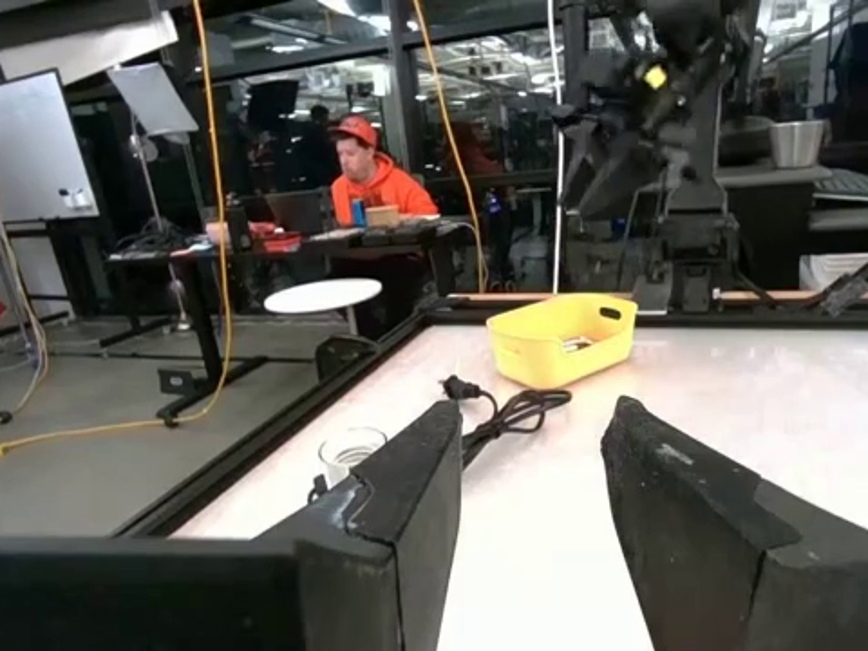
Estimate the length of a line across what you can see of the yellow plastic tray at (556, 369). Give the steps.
Real size ≈ 16.1 cm
Edge pixels: (496, 361), (636, 316)
Size in pixels = √((636 − 496)² + (361 − 316)²) = 147 px
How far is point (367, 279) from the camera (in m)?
2.52
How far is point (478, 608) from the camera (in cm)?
32.3
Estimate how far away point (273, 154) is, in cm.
363.6
